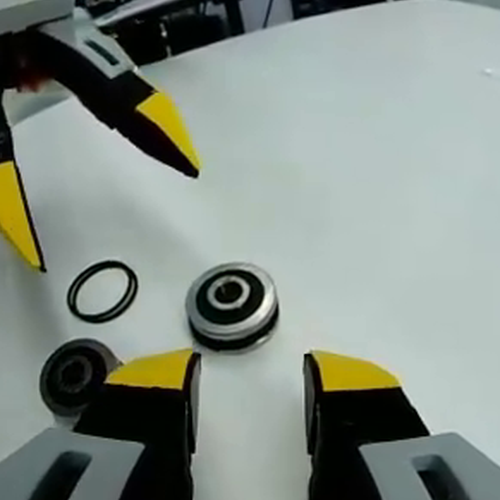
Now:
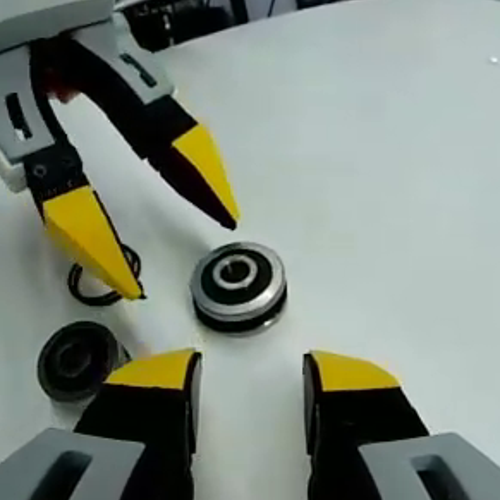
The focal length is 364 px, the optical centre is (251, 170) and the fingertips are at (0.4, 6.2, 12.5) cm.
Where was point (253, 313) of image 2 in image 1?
[246, 332]
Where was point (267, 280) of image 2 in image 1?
[259, 300]
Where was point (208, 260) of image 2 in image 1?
[202, 281]
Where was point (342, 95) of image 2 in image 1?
[337, 108]
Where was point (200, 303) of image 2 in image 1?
[195, 323]
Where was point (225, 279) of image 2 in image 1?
[219, 299]
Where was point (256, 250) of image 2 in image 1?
[248, 270]
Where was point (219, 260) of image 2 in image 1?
[212, 281]
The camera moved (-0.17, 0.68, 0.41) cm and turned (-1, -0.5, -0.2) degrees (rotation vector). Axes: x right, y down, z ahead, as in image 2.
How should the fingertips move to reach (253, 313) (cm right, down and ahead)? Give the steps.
In image 1: (246, 332)
Lens distortion: too large to triangulate
Depth ≈ 13.8 cm
Right of the camera ≈ 0.1 cm
Down from the camera ≈ 5.7 cm
From the fingertips = (right, down, depth) - fingertips = (0.1, 5.7, 13.8) - (0.4, 6.2, 12.5) = (-0.3, -0.5, 1.3) cm
Is that point where the fingertips would close? maybe
